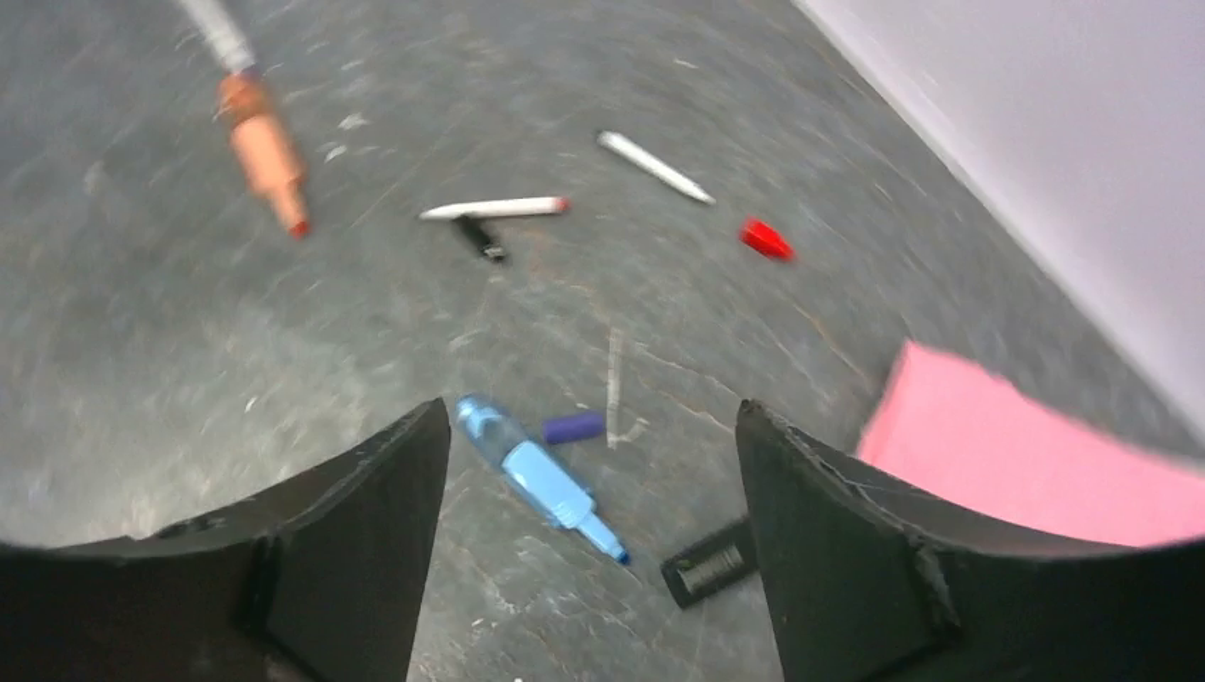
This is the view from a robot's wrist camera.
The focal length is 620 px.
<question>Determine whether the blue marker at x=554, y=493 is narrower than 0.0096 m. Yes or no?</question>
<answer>no</answer>
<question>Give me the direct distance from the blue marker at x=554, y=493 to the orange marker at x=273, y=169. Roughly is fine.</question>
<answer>0.24 m</answer>
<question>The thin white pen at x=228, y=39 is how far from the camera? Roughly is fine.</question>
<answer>0.38 m</answer>
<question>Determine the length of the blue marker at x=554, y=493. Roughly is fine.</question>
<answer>0.12 m</answer>
